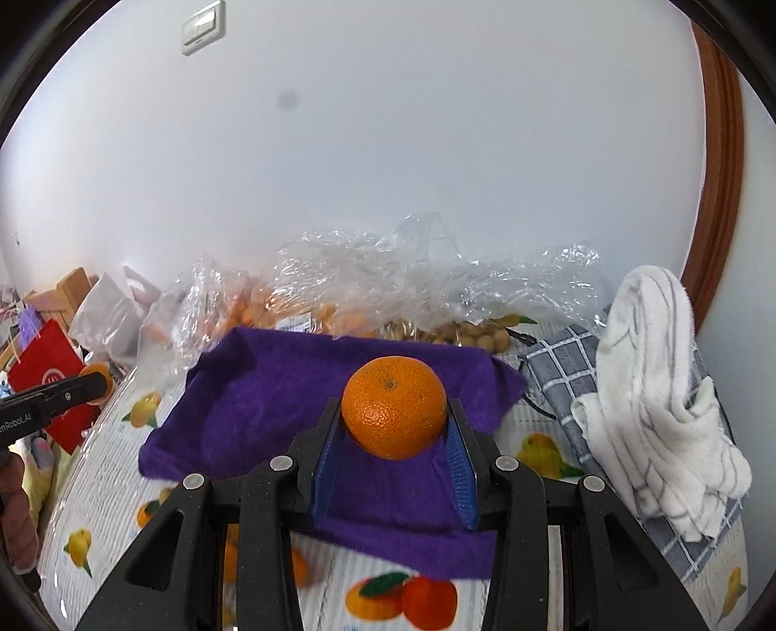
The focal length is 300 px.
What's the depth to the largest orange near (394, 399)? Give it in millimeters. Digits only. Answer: 98
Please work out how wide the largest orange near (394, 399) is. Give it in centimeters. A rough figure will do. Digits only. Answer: 4
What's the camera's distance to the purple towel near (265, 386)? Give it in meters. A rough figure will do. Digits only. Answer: 0.33
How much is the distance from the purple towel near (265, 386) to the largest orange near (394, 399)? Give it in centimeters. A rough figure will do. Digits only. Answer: 28
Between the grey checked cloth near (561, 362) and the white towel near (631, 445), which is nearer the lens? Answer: white towel
